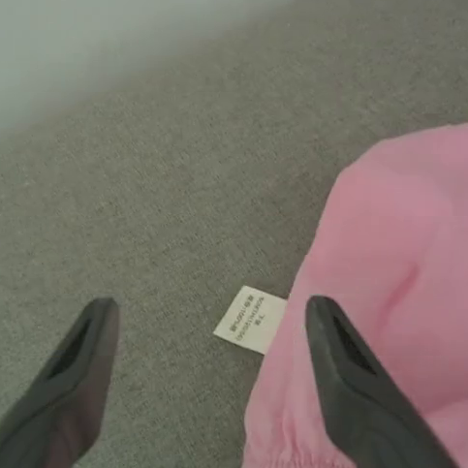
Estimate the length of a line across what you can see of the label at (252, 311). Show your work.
Real span ≈ 2.7 cm
Opposite edges: (239, 346), (260, 291)
Span in the image = √((260 − 239)² + (346 − 291)²) = 59 px
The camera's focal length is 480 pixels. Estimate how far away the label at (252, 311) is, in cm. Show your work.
Depth = focal length × real span ÷ span in the image = 480 × 2.7 ÷ 59 = 22.0 cm
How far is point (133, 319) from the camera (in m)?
0.222
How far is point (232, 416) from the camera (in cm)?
19.5
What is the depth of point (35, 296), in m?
0.236
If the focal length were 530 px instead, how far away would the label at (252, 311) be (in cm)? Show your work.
Depth = focal length × real span ÷ span in the image = 530 × 2.7 ÷ 59 = 24.3 cm
